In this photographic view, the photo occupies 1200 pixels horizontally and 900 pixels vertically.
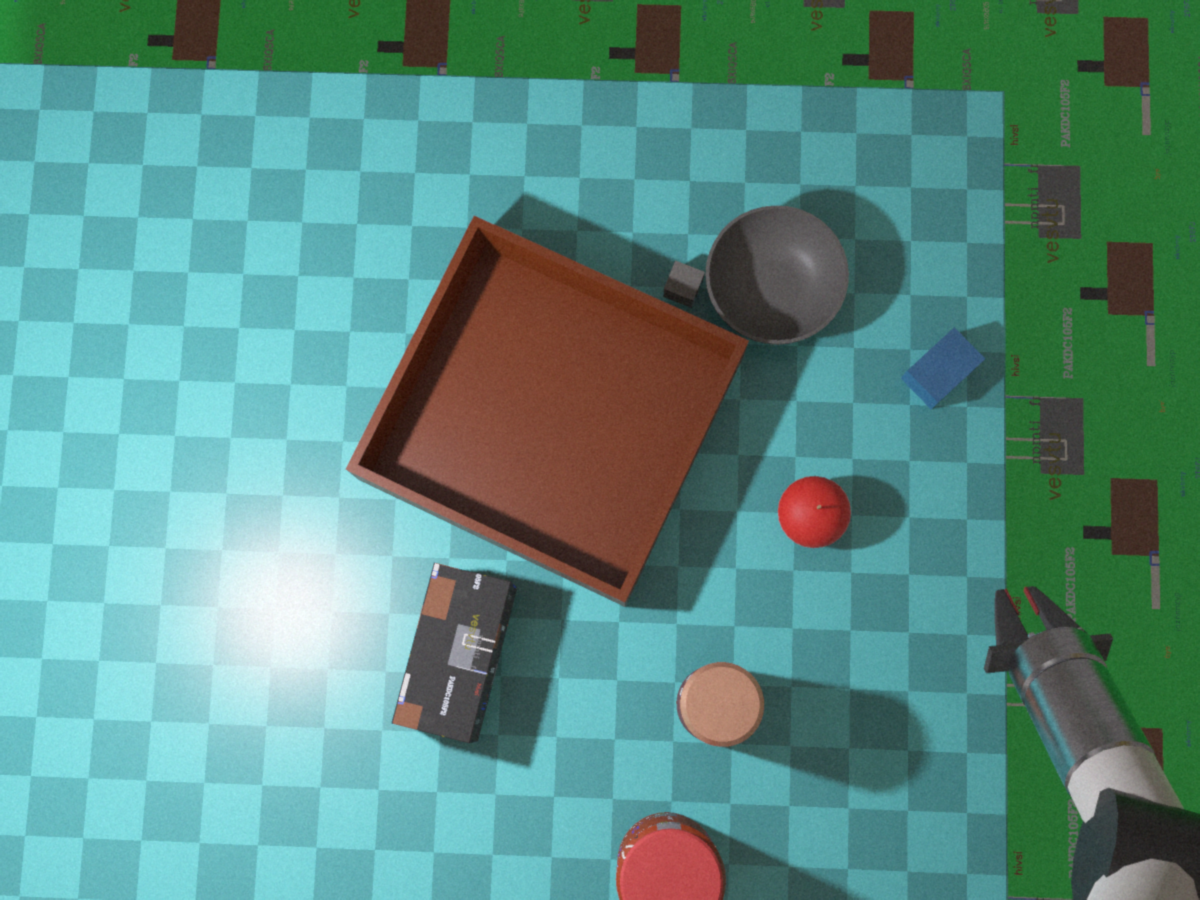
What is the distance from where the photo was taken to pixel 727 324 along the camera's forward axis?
135.4 cm

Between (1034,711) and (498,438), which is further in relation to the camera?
(498,438)

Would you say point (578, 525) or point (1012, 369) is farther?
point (1012, 369)

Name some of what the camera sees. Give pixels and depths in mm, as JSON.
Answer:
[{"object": "bowl", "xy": [777, 274], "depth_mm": 1396}, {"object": "box", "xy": [455, 653], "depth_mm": 1277}]

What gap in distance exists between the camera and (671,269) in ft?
4.602

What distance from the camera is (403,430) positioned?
138.0 centimetres

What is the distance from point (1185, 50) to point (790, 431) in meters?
1.419

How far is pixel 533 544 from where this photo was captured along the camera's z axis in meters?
1.362

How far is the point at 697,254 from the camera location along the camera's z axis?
1.404 metres

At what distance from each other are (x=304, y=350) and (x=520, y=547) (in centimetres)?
28.1

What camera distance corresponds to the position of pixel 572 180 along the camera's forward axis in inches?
55.82

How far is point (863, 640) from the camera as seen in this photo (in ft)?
4.416

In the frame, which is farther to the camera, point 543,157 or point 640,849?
point 543,157

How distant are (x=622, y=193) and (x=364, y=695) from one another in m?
0.506

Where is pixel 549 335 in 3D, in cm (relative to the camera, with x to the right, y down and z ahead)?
(-4.5, -10.3, 139.2)

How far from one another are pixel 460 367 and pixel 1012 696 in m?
1.220

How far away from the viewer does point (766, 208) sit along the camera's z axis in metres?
1.362

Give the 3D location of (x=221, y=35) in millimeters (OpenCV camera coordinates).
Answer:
(-600, -657, 2455)
